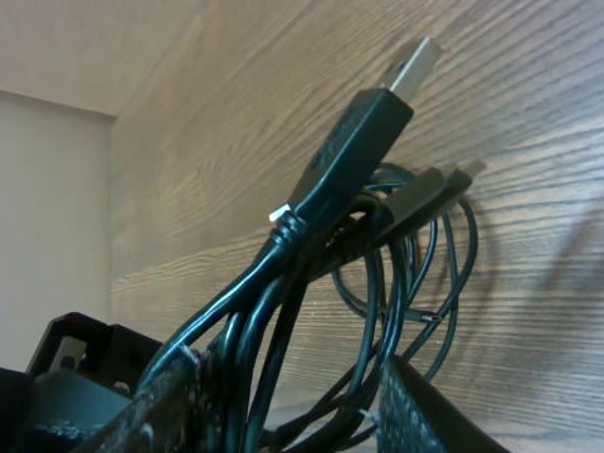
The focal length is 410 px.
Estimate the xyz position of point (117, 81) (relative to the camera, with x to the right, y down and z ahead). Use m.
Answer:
(-0.366, -0.289, 0.806)

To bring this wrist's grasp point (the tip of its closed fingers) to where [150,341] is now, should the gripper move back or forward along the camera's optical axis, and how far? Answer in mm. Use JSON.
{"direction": "forward", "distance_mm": 100}

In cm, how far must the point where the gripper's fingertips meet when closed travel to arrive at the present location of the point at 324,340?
28.3

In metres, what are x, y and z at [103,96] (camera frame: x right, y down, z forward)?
(-0.417, -0.274, 0.855)

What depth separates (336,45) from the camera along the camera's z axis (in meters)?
0.376

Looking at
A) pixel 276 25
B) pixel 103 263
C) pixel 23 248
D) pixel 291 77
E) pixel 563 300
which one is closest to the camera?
pixel 563 300

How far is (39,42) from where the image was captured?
681mm

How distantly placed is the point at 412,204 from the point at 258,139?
0.369 meters

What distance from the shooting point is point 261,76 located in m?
0.475

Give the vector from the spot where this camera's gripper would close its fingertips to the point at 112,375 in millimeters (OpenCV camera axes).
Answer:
(-82, 31, 82)

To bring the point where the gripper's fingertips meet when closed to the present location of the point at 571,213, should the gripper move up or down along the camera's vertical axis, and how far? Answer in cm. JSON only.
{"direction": "up", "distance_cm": 4.2}

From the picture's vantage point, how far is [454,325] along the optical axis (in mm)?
271

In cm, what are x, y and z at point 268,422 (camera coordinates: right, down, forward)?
(-3.5, 20.4, 42.6)

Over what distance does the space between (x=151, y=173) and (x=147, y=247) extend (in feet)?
0.447

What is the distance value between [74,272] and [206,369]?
0.917 metres

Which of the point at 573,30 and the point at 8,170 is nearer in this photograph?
the point at 573,30

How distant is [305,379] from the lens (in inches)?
15.22

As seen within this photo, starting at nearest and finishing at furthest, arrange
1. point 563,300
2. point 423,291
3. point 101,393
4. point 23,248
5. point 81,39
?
point 101,393
point 563,300
point 423,291
point 81,39
point 23,248

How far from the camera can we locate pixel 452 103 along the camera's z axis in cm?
28.1

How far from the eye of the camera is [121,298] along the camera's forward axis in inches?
33.59

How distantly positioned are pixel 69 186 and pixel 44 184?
0.048 meters

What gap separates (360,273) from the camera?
13.35 inches

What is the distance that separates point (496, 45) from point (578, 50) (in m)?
0.049

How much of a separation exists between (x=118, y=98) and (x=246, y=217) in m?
0.569

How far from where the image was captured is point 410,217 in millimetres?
125

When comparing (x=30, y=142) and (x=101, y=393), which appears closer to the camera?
(x=101, y=393)

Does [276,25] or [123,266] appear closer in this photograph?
[276,25]
